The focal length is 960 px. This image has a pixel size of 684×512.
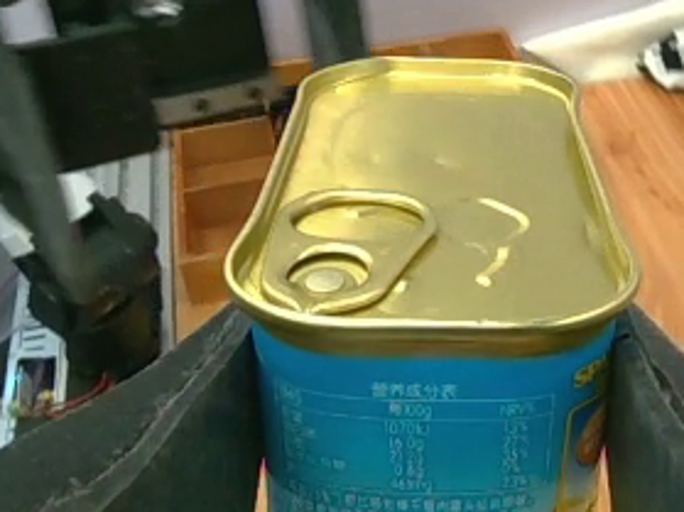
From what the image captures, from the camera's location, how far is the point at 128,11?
34.0 cm

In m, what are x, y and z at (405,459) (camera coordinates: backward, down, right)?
(-0.127, 0.027, 0.009)

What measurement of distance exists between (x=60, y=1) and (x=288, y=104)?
3.52 inches

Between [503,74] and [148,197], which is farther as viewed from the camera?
[148,197]

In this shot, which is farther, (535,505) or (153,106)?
(153,106)

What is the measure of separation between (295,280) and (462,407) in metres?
0.03

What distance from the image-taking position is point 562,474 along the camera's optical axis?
12.9 cm

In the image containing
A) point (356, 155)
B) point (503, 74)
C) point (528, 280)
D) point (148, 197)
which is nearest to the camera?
point (528, 280)

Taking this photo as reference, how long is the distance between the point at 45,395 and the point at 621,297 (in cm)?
71.4

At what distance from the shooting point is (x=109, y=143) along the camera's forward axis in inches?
13.86

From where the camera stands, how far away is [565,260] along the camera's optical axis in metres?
0.13

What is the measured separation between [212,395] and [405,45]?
0.90m

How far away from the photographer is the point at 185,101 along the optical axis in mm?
356

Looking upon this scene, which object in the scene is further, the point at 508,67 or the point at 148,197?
the point at 148,197

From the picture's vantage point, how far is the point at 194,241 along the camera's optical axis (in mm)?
863

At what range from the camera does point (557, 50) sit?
98.5 centimetres

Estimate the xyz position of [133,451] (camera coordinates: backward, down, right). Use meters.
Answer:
(-0.093, 0.018, -0.019)

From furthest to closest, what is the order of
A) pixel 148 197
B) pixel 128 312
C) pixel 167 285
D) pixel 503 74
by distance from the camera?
pixel 148 197 > pixel 167 285 > pixel 128 312 > pixel 503 74

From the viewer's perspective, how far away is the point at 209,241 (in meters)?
0.86

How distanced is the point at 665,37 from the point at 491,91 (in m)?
0.88

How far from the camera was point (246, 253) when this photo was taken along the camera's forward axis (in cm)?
13.3

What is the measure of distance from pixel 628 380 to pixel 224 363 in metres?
0.05

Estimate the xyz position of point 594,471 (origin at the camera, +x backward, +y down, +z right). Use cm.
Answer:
(-13.4, 3.1, 3.6)
